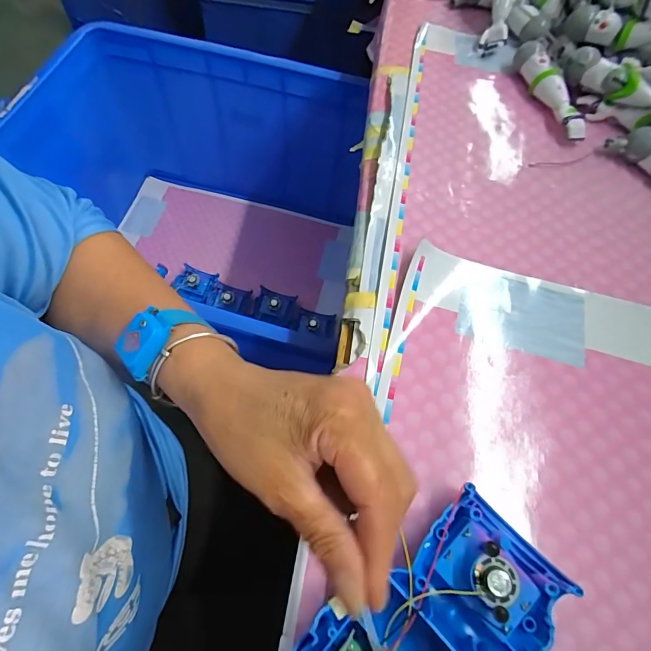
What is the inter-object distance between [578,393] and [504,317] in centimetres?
8.0

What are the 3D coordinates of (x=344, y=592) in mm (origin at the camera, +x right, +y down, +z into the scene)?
(8, 115, 182)

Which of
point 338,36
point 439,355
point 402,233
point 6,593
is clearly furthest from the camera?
point 338,36

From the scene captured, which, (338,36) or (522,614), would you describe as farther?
(338,36)

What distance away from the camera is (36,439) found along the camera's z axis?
19.6 centimetres

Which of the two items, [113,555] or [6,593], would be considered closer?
[6,593]

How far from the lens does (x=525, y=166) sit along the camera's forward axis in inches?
17.16

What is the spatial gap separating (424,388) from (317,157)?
63.3 centimetres

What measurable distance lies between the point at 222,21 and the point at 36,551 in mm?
1560

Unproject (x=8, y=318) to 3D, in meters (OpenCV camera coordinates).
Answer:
(-0.158, -0.004, 0.193)

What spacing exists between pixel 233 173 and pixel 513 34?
598 mm

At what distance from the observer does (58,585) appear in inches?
8.02

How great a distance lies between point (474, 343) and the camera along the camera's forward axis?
35.2 centimetres

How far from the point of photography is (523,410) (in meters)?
0.331

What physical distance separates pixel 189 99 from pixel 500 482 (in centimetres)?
81.8

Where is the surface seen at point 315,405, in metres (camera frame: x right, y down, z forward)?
(-0.005, 0.037, 0.193)

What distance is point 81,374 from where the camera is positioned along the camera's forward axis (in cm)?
23.4

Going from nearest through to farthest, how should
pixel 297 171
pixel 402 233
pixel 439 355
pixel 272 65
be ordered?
1. pixel 439 355
2. pixel 402 233
3. pixel 272 65
4. pixel 297 171

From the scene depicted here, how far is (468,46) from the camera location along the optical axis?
1.720 feet

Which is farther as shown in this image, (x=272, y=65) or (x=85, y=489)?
(x=272, y=65)

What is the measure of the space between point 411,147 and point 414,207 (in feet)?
0.278

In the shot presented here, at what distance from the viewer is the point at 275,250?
3.013 feet

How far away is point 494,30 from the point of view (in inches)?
19.88
